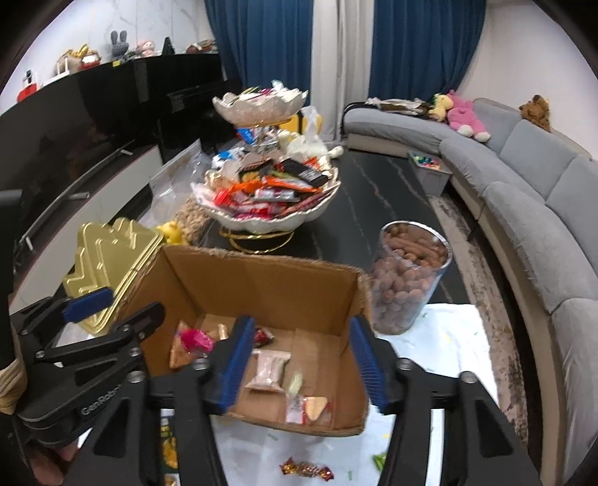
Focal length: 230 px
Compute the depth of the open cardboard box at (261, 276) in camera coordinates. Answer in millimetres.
239 mm
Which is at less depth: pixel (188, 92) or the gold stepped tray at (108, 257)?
the gold stepped tray at (108, 257)
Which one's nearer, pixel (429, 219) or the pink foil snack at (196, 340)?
the pink foil snack at (196, 340)
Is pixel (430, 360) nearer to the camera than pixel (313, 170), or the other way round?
pixel (430, 360)
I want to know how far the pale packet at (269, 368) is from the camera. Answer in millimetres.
254 mm
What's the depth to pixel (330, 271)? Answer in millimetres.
217 mm
